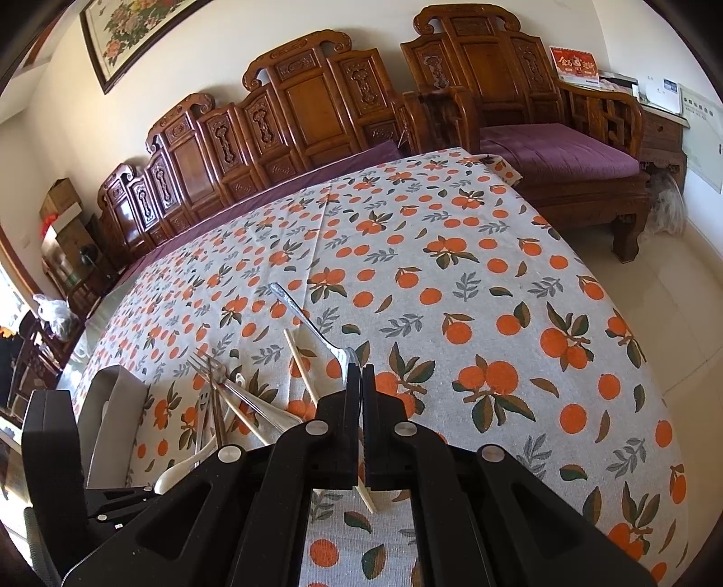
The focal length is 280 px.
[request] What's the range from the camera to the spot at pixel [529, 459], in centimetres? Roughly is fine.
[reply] around 13cm
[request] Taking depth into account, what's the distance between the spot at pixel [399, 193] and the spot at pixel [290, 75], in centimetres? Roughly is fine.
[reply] around 103cm
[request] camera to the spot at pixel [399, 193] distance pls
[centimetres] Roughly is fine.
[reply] around 42cm
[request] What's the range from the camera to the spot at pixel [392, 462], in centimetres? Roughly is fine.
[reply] around 7cm
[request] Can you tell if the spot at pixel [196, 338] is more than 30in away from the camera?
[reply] no
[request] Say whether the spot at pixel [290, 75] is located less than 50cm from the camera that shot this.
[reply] no
